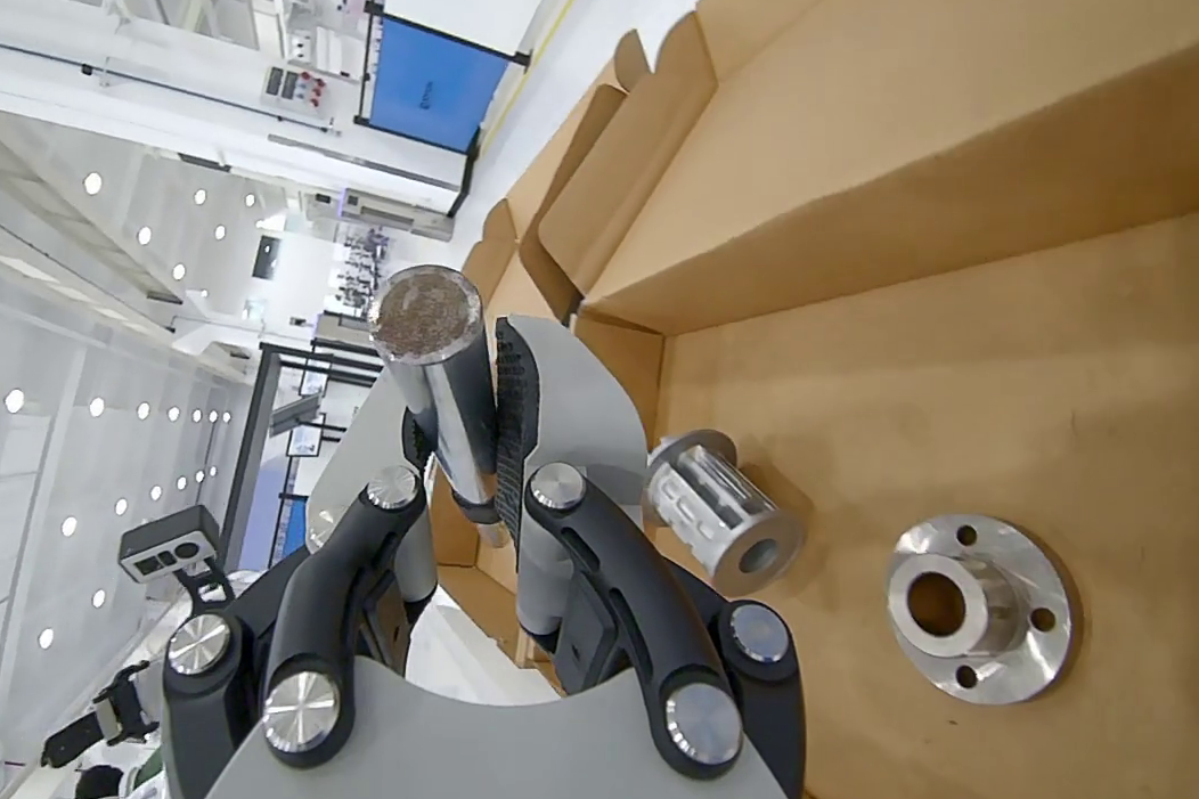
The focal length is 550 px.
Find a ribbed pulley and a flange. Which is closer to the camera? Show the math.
Ribbed pulley: pixel (724, 506), depth ≈ 23.1 cm
Flange: pixel (973, 608), depth ≈ 15.0 cm
Depths: 15.0 < 23.1
Answer: flange
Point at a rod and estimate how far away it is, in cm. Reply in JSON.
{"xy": [442, 423], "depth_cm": 10.1}
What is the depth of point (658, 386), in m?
0.353
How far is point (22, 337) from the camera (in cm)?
412.3
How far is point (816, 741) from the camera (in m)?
0.210
